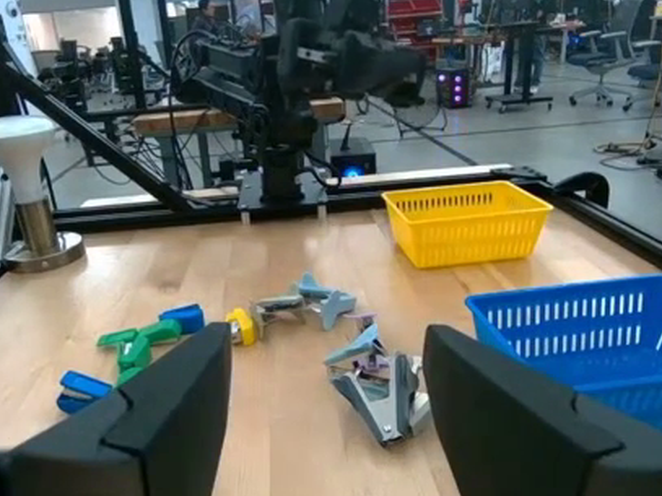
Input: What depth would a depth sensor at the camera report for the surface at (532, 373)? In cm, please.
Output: Close to 8.3 cm.
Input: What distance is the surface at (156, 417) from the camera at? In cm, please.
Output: That's 6.5 cm.
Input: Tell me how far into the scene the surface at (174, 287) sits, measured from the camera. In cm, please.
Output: That's 55.5 cm.
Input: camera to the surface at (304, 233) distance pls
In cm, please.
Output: Around 68.2 cm.
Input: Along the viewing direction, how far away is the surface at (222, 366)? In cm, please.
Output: Estimated at 9.2 cm.
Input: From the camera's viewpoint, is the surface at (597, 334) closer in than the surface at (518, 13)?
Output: yes
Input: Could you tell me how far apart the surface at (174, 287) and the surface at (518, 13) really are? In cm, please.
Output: About 420.6 cm.
